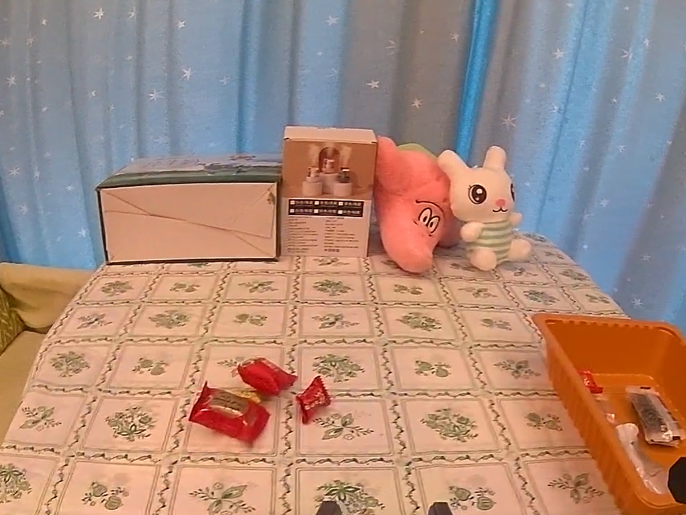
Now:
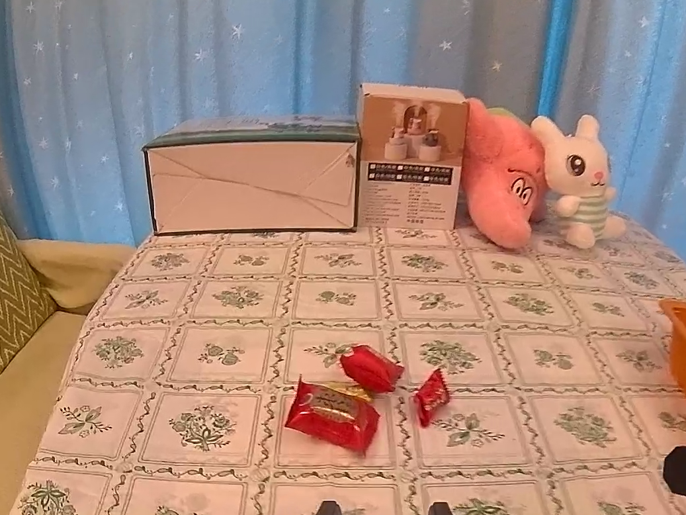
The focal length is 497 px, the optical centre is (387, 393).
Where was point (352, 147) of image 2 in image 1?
[273, 186]
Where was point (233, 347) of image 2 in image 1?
[160, 361]
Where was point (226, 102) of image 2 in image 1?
[176, 140]
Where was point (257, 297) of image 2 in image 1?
[185, 319]
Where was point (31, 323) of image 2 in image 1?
[0, 341]
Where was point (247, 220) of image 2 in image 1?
[185, 252]
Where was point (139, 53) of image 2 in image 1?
[101, 91]
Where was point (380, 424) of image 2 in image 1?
[269, 421]
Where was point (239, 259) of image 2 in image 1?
[174, 286]
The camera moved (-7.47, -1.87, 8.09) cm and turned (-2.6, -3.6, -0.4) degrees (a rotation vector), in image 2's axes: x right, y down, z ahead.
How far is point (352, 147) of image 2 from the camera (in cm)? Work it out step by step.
Same point in image 1: (273, 186)
Lens distortion: too large to triangulate
Depth by eye: about 55.1 cm
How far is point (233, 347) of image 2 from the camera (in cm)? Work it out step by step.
Same point in image 1: (160, 361)
Lens distortion: too large to triangulate
Depth by eye: about 42.9 cm
